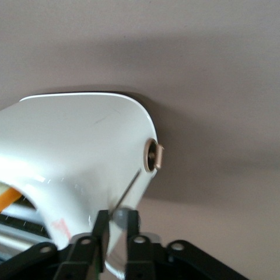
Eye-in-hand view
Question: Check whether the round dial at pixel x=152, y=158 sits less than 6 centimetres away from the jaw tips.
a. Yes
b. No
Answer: b.

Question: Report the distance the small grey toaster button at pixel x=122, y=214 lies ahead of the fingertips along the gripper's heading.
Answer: 0.7 inches.

